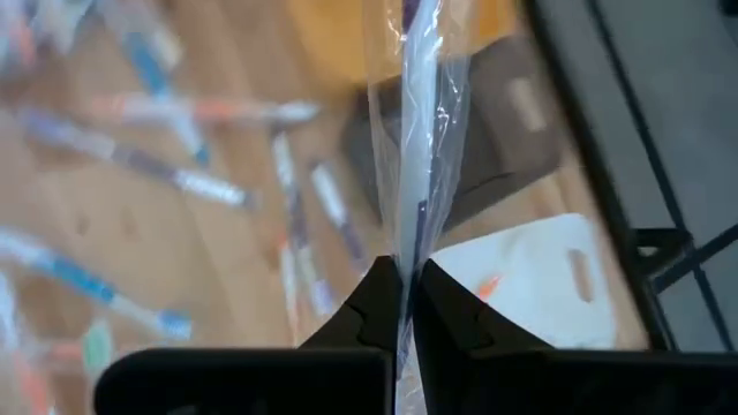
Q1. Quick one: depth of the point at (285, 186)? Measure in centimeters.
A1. That's 35.4 cm.

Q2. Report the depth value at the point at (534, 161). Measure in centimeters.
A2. It's 45.2 cm away.

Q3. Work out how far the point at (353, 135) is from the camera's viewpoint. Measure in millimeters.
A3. About 381 mm from the camera.

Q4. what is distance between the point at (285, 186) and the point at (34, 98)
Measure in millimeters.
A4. I'd say 208 mm.

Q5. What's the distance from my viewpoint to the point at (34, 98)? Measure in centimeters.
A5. About 29.6 cm.

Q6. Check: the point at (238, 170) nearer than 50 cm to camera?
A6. Yes

